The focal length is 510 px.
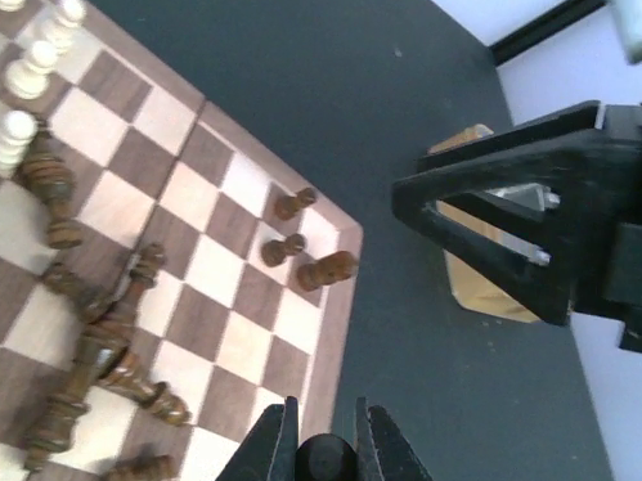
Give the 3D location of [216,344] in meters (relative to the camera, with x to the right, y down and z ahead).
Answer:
(-0.052, 0.052, 0.251)

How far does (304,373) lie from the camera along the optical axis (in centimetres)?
28.6

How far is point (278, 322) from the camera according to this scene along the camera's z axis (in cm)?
28.4

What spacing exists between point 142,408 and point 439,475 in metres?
0.263

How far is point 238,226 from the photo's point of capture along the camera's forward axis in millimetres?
286

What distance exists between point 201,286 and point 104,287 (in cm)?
4.9

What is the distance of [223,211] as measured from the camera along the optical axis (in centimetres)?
28.1

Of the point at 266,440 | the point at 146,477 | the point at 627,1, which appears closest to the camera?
the point at 266,440

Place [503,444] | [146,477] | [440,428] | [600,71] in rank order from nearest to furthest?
[146,477] → [440,428] → [503,444] → [600,71]

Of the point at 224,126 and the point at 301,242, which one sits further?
the point at 224,126

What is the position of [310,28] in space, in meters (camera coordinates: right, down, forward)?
(-0.009, -0.188, 0.452)

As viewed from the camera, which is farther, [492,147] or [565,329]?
[565,329]

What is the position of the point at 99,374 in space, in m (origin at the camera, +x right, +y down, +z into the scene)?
(-0.086, 0.052, 0.194)

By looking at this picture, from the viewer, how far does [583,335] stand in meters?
0.726

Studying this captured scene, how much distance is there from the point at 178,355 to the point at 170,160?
4.02 inches

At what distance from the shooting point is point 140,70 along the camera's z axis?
0.890 ft

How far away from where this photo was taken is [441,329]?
451 mm

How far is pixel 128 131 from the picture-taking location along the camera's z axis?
253mm

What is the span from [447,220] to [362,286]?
190mm

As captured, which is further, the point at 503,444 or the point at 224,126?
the point at 503,444

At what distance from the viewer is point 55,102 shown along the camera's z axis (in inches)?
9.09

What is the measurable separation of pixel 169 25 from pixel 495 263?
0.860 feet

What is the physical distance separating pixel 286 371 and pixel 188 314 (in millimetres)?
67
